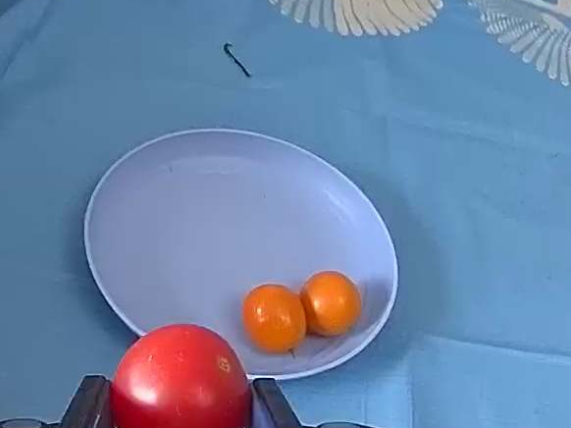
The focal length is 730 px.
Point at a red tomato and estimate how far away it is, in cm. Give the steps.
Position in the image: (180, 388)
Endpoints: (111, 395), (249, 395)
Apparent span = 249 - 111 = 138 px
Actual span ≈ 2.6 cm
Depth = focal length · actual span / apparent span = 730 · 2.6 / 138 = 13.8 cm
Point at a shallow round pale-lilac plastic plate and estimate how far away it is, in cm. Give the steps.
Position in the image: (201, 215)
Endpoints: (93, 193), (392, 305)
Apparent span = √((392 - 93)² + (305 - 193)²) = 319 px
Actual span ≈ 19.6 cm
Depth = focal length · actual span / apparent span = 730 · 19.6 / 319 = 44.9 cm
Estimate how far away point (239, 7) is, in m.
0.639
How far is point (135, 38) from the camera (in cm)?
59.4
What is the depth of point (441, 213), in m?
0.517
